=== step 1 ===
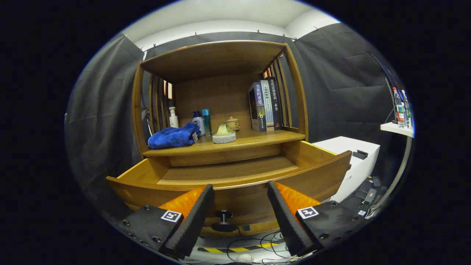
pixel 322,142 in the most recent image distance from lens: 629 millimetres
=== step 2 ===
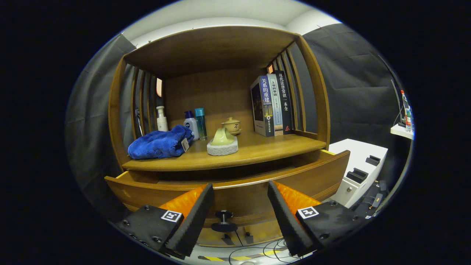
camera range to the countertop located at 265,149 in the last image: 284 millimetres
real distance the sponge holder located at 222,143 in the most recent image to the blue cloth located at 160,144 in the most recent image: 158 millimetres
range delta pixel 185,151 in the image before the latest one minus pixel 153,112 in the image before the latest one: -91 millimetres
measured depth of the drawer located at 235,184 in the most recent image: 139 millimetres
